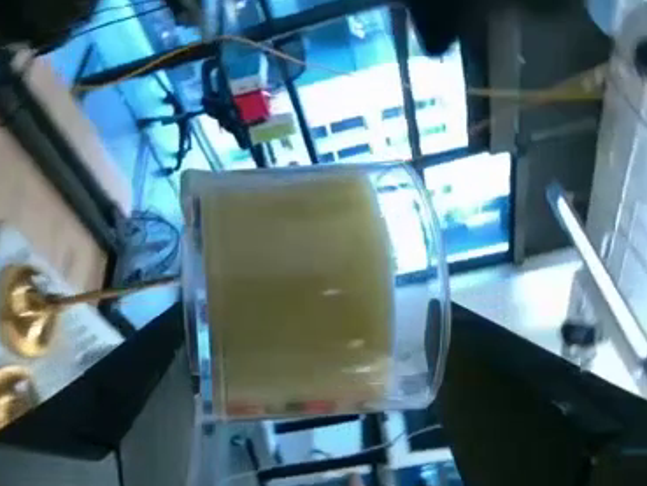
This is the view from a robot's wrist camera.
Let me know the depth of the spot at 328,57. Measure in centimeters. 414 cm
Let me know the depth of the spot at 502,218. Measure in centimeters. 532 cm
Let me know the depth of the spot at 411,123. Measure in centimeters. 467 cm
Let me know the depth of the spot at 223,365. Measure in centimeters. 10 cm
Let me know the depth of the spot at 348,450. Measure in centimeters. 393 cm
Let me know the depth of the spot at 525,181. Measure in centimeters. 504 cm
